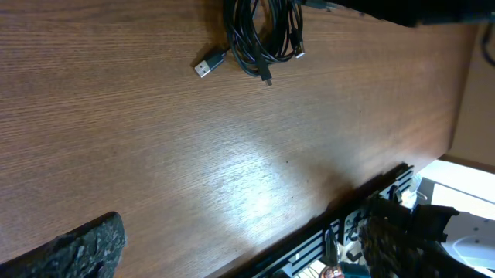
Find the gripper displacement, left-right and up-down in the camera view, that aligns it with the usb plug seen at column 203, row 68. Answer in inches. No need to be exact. Left: 2 inches, then up: 1 inch
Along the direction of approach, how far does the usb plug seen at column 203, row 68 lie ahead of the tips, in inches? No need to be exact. Around 7 inches
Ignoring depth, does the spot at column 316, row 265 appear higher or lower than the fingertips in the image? Lower
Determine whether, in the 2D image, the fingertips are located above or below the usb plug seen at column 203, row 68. Below
